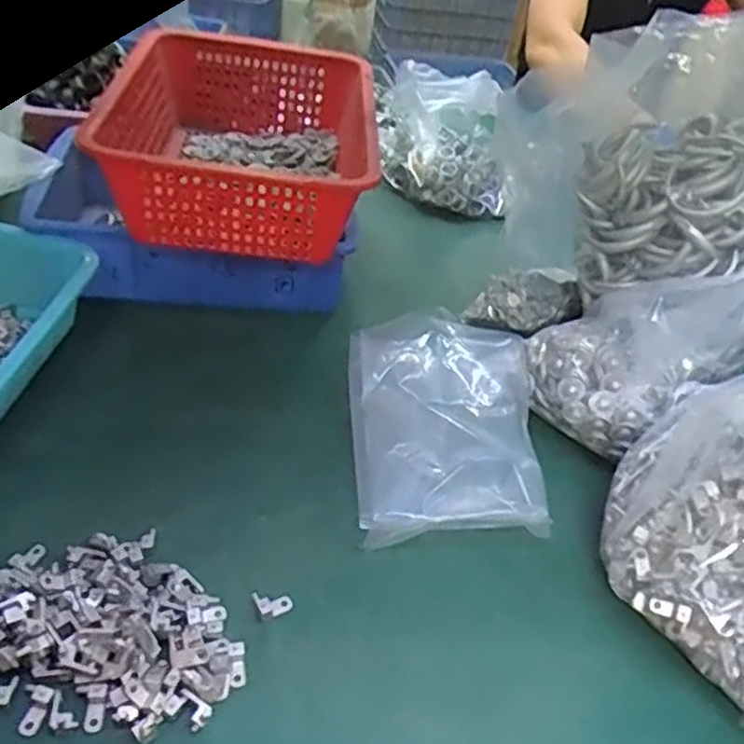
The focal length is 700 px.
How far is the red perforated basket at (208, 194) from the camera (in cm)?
63.6
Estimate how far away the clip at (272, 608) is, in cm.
45.1
